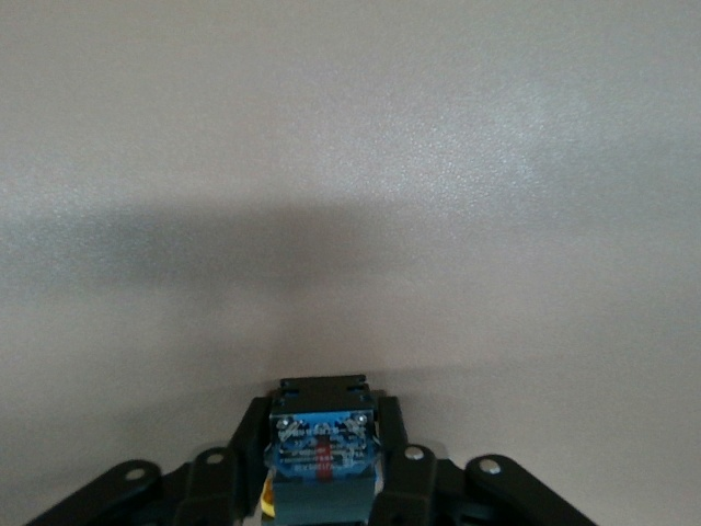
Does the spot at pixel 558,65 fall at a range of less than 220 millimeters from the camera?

Yes.

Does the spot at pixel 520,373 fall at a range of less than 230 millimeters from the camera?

Yes.

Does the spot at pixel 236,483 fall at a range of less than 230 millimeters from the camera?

Yes.

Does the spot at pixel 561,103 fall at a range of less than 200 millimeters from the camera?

Yes.

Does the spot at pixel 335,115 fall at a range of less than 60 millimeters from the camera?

No.

